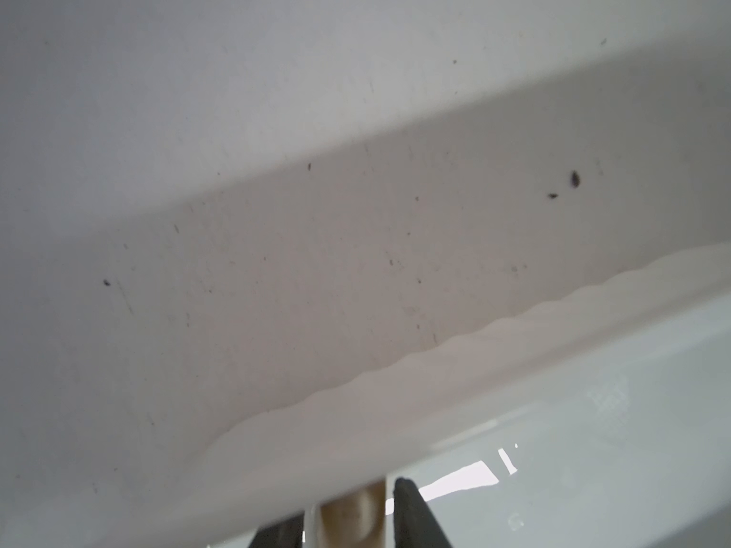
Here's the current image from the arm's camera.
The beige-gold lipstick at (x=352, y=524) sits 0.010 m from the gripper's fingertips.
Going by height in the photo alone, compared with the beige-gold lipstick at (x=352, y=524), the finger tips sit higher.
